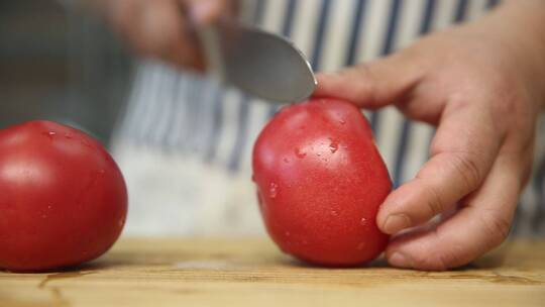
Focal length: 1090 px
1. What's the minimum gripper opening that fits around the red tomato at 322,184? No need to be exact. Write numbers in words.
seventy-eight millimetres
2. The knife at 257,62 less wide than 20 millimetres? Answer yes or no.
no
